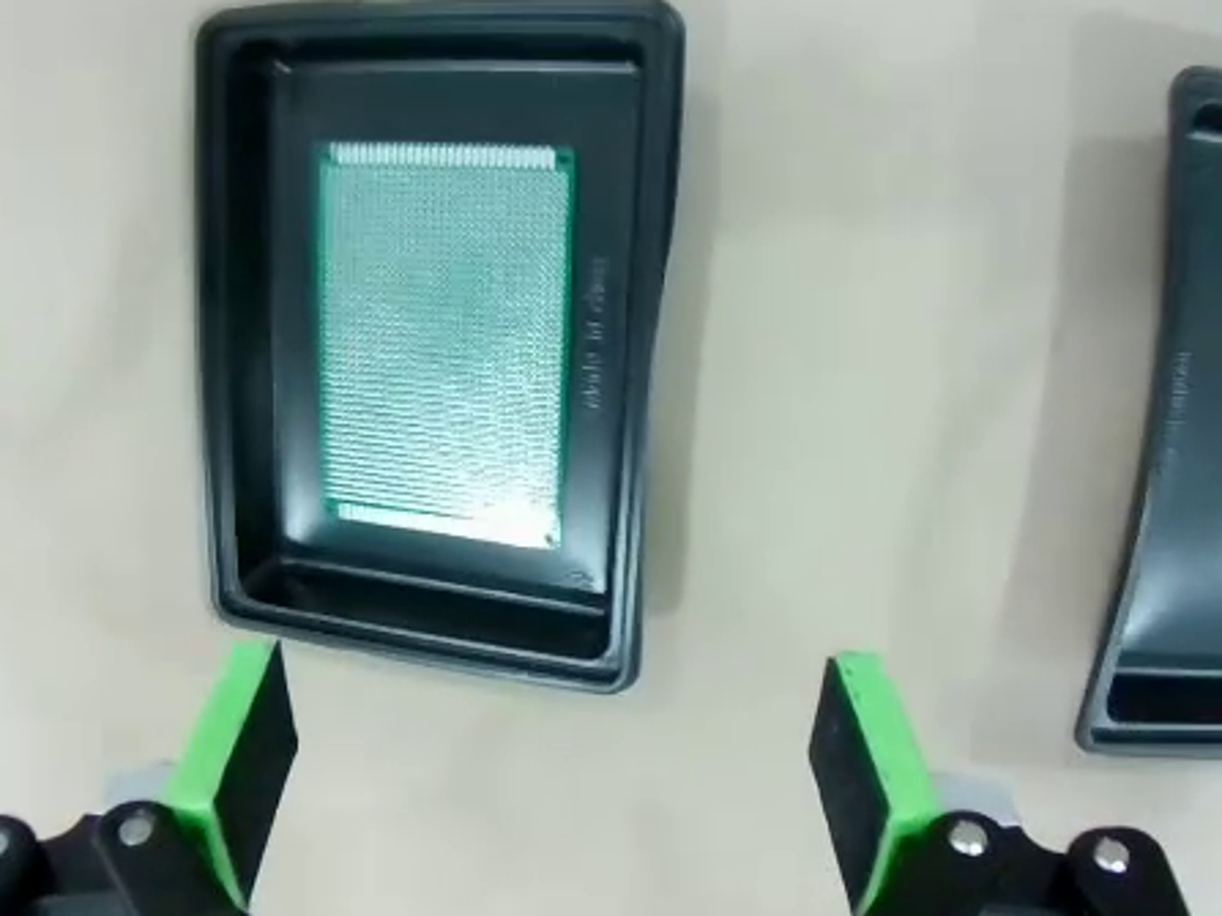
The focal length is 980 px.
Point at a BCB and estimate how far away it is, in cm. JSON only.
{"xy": [444, 340], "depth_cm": 29.2}
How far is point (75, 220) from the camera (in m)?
0.318
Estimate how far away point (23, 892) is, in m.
0.084
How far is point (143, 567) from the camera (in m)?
0.343
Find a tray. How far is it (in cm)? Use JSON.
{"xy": [444, 20], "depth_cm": 24.6}
